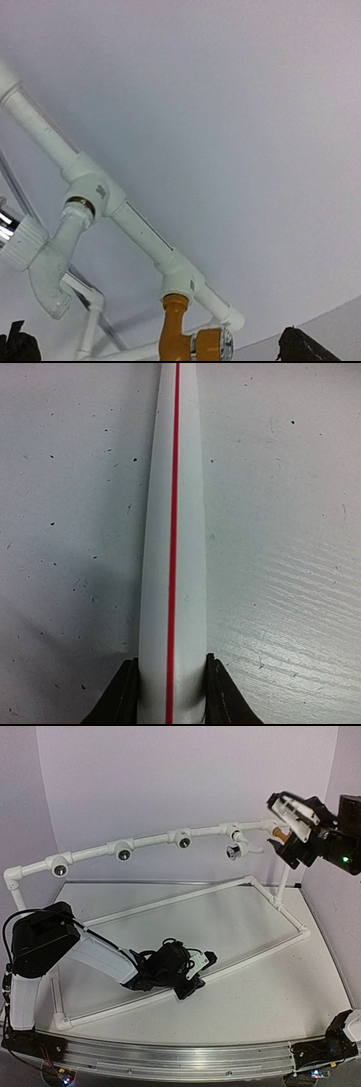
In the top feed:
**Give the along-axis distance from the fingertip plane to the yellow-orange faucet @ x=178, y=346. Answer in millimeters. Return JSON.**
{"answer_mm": 107}

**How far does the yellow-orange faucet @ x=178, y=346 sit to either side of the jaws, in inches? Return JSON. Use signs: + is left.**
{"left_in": -0.7}

